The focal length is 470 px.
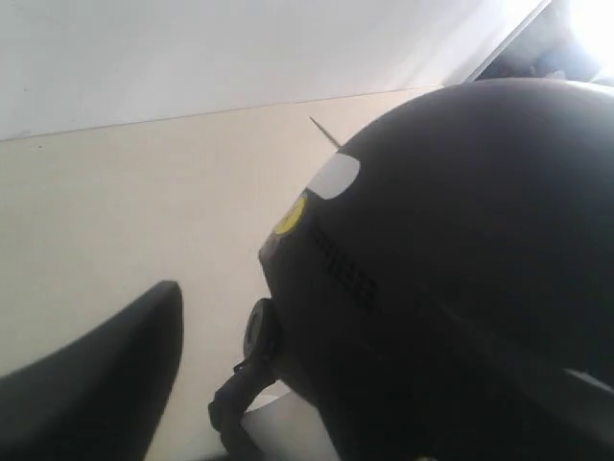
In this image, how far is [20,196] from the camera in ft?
1.49

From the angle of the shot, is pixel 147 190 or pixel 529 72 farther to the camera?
pixel 529 72

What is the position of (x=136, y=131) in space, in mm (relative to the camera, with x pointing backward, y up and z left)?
(-622, 102, 220)

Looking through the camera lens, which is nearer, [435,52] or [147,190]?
[147,190]

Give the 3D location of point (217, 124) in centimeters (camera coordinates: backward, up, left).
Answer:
(-75.0, 13.4, 13.9)

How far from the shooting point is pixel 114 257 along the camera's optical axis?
469 mm

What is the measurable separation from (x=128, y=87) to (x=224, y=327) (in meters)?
0.31

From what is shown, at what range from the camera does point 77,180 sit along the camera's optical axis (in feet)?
1.67

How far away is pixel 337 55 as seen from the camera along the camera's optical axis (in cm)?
96.2

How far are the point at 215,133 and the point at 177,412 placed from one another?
43.6cm

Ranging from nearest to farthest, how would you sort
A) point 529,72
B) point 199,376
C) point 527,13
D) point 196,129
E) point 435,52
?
point 199,376, point 196,129, point 435,52, point 527,13, point 529,72

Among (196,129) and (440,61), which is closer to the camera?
(196,129)

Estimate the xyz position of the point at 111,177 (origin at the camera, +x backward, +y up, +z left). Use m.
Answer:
(-0.540, 0.036, 0.220)

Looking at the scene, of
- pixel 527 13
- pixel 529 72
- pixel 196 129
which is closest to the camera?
pixel 196 129

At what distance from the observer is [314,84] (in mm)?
996

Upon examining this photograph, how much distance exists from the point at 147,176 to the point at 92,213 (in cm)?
10.0

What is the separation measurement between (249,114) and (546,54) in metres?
4.22

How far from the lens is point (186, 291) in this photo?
0.49m

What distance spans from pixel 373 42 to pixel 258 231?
2.042 feet

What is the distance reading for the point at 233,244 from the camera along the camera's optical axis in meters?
0.58

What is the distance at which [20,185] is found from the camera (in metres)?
0.46

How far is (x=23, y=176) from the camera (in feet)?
1.55

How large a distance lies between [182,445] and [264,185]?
0.40 metres
